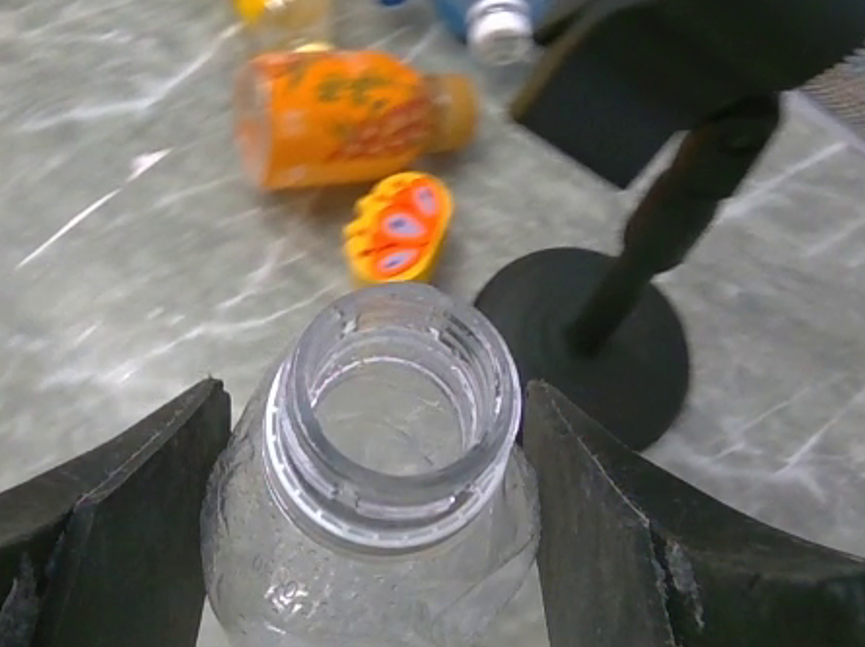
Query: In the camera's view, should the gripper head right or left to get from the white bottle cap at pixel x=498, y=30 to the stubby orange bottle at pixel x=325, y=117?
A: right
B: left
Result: B
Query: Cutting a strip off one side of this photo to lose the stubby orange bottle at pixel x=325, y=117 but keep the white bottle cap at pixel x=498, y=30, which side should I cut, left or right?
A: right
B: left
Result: B
